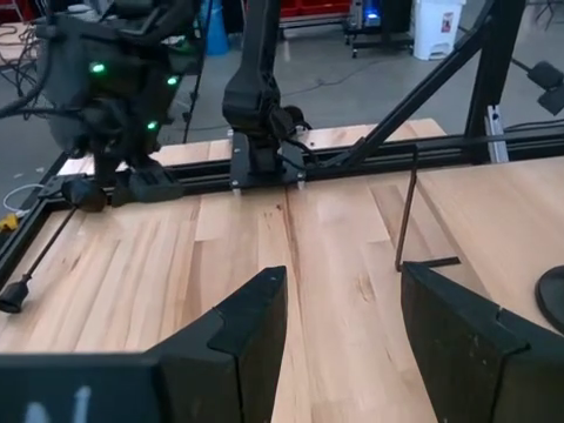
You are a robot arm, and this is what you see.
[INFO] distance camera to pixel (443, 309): 3.0 inches
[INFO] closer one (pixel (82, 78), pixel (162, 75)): Pixel (82, 78)
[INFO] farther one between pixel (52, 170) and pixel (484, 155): Pixel (52, 170)
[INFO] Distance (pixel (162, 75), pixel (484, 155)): 20.2 inches
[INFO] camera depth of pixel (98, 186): 24.8 inches
